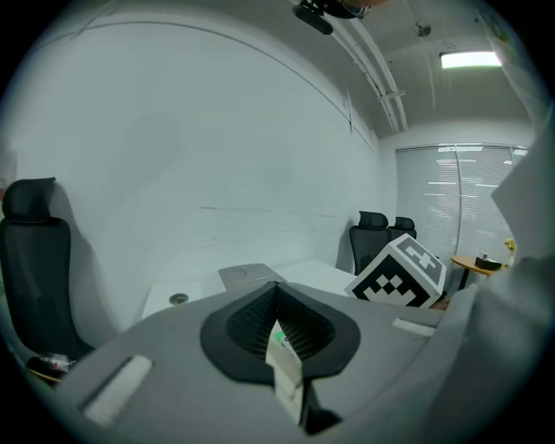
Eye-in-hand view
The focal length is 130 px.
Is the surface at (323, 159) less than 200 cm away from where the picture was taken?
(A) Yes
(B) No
(A)
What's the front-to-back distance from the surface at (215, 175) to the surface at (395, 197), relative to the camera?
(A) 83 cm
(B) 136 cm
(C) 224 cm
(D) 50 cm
(B)
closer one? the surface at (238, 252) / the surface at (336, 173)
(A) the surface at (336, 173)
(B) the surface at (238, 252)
(B)
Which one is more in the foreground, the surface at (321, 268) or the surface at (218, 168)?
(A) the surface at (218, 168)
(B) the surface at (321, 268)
(A)
